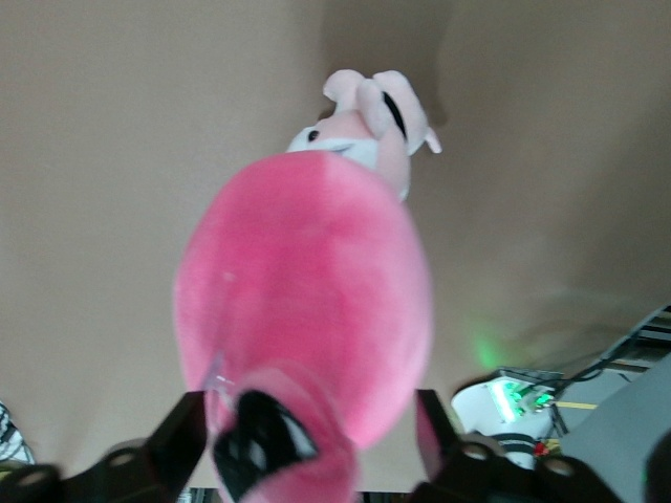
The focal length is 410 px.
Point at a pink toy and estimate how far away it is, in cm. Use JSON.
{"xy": [304, 320], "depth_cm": 15.0}
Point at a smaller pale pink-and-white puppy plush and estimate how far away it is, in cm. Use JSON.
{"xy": [375, 128], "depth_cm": 33.3}
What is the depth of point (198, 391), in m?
0.151
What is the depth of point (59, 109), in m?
0.440
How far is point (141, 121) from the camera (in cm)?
45.4
